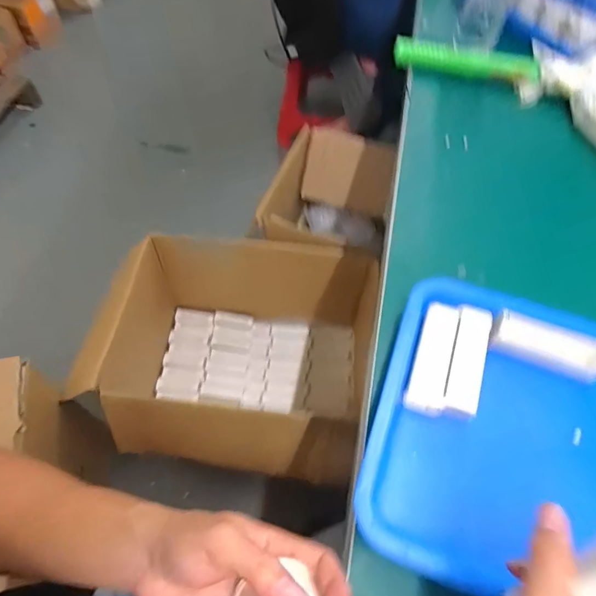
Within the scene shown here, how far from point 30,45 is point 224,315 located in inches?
65.96

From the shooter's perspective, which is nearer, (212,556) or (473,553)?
(212,556)

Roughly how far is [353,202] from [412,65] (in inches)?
19.43

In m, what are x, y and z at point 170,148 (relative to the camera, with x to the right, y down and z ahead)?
(-0.489, -0.571, 1.614)

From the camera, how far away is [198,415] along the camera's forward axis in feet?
2.321

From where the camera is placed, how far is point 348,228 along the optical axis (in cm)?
123.0

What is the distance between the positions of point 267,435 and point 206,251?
0.413 m

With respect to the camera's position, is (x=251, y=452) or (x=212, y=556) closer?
(x=212, y=556)

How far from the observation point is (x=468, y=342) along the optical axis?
1.373 ft

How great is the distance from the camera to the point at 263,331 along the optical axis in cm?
110.3

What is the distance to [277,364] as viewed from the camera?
1.079 metres

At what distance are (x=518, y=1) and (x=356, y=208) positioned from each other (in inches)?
22.68

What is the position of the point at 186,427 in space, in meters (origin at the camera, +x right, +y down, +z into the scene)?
(-0.190, 0.219, 0.707)

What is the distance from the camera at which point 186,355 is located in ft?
3.439

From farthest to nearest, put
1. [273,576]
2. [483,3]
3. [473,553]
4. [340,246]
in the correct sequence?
[340,246] → [483,3] → [473,553] → [273,576]

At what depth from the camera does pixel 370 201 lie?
1.165 m

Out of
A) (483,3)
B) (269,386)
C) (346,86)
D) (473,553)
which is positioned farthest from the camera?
(346,86)

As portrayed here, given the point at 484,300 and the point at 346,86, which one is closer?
the point at 484,300

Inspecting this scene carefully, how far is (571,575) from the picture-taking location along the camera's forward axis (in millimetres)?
220

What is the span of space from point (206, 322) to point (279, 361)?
217mm

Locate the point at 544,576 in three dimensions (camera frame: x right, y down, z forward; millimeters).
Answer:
(131, 149, 225)

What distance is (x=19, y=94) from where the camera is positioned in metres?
1.650

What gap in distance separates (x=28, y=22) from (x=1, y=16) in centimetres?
13.8
